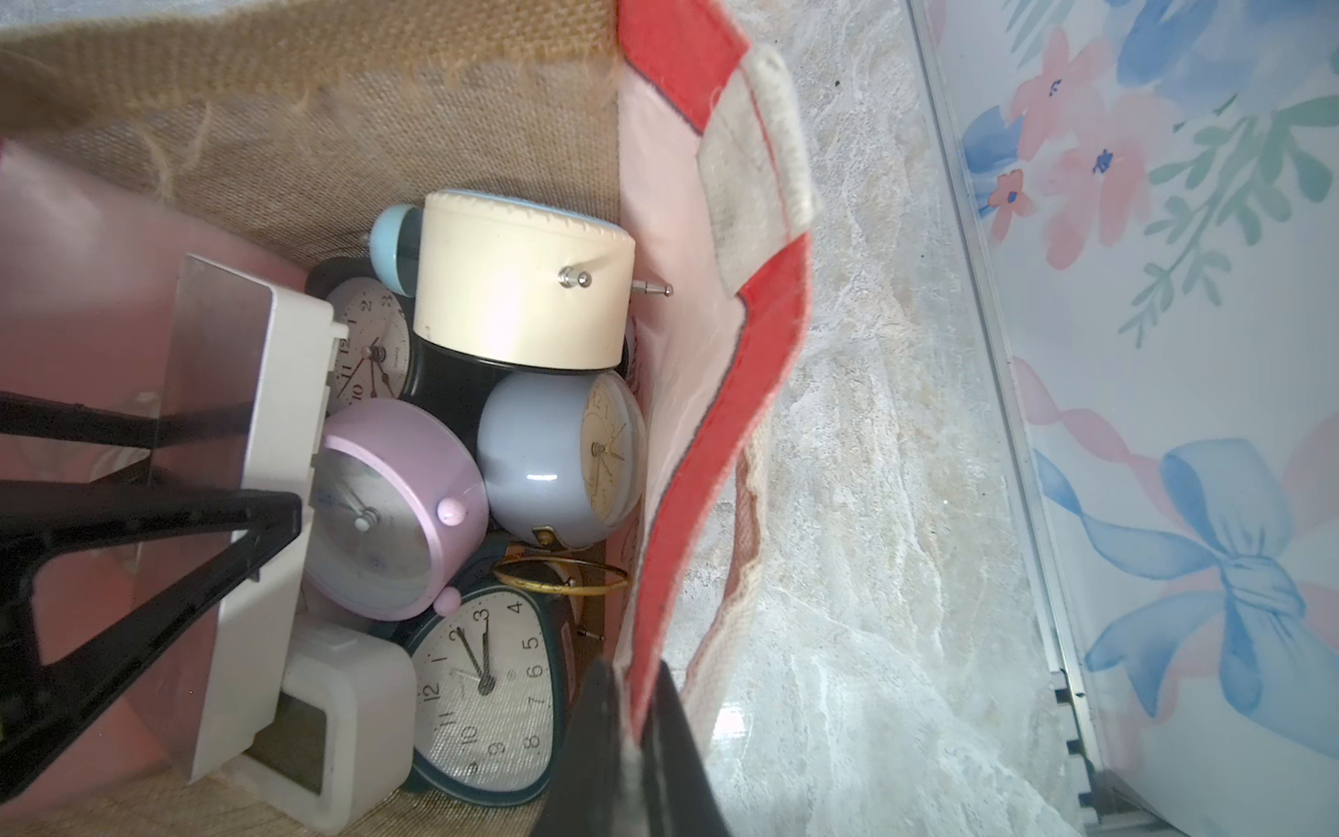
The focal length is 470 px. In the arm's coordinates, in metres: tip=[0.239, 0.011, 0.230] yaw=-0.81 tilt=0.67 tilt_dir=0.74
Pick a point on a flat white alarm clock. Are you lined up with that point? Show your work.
Flat white alarm clock: at (282, 405)
Going straight down, the gripper lands at: (650, 685)
Offset right in the image ≈ -0.118 m
Offset up in the image ≈ 0.064 m
Image right, in the arm's axes = (cos(yaw), sin(yaw)) = (cos(-0.81), sin(-0.81)) = (0.689, -0.724)
Image up, in the arm's axes = (-sin(yaw), cos(yaw)) = (0.724, 0.689)
Move = offset right × image right + offset up × image up = -0.118 × (0.689, -0.724) + 0.064 × (0.724, 0.689) = (-0.035, 0.130) m
Goal = tip + move = (0.239, 0.011) + (-0.035, 0.130) = (0.204, 0.141) m
Length of the move = √((-0.035)² + 0.130²) = 0.135 m
Lined up (within 0.02 m)? 0.135 ≥ 0.02, so no
